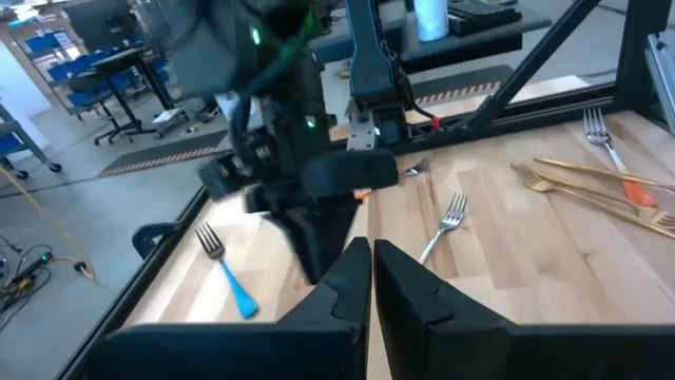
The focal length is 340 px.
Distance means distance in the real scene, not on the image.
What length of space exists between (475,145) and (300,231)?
1.219 ft

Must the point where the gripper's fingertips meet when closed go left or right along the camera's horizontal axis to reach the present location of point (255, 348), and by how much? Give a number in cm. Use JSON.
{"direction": "left", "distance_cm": 1.9}

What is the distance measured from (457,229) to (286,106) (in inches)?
10.12

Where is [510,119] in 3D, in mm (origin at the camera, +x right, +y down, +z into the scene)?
(276, -119, 551)

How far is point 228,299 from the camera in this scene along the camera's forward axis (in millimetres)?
419

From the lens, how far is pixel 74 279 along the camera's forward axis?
6.982ft

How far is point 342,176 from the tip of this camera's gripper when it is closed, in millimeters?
110

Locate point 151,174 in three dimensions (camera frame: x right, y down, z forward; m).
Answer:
(-1.802, -0.177, 3.236)

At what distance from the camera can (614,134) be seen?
47.6cm

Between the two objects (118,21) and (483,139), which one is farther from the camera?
(118,21)

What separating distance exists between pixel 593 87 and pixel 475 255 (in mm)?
412

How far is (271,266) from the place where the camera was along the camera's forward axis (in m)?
0.448

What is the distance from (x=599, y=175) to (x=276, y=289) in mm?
419

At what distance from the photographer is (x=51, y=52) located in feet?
15.110

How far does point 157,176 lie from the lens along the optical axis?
3.141 m

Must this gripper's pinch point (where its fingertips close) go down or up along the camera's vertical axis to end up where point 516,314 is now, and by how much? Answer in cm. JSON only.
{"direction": "down", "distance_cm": 8.9}

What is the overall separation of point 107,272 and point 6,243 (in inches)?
54.59

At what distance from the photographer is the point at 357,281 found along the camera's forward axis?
7.5 centimetres

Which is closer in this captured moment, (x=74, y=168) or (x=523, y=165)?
(x=523, y=165)

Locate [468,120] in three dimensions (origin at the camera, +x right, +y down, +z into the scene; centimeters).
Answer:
(20.9, -11.8, 55.5)

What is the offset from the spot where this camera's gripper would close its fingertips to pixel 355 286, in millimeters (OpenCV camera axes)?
(-7, 1, -37)

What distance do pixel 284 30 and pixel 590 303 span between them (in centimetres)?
33.9

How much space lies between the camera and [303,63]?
28.2 centimetres

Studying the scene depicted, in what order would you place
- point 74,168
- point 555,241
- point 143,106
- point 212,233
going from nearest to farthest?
point 555,241
point 212,233
point 74,168
point 143,106

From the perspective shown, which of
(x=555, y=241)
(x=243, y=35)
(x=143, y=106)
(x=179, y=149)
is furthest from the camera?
(x=143, y=106)

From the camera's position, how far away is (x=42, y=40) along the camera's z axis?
14.888 ft

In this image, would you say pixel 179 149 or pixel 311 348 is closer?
pixel 311 348
